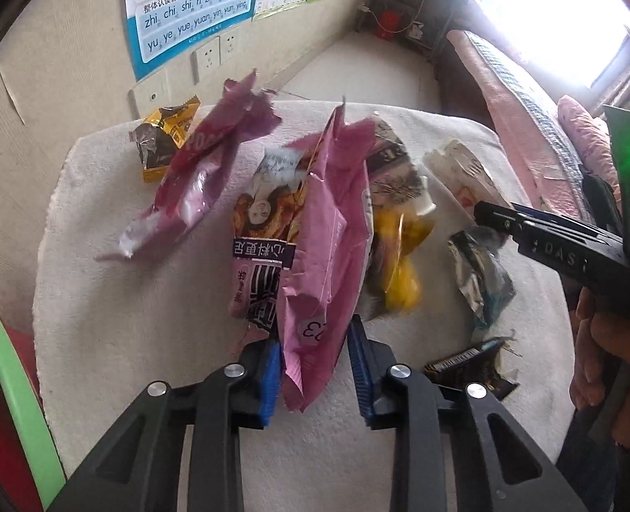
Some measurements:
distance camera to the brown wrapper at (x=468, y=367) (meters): 0.132
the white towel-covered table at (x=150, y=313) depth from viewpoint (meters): 0.126
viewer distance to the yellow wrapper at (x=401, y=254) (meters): 0.145
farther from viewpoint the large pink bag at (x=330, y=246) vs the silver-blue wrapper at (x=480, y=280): silver-blue wrapper
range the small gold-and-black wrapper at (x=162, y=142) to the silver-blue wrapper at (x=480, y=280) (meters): 0.233
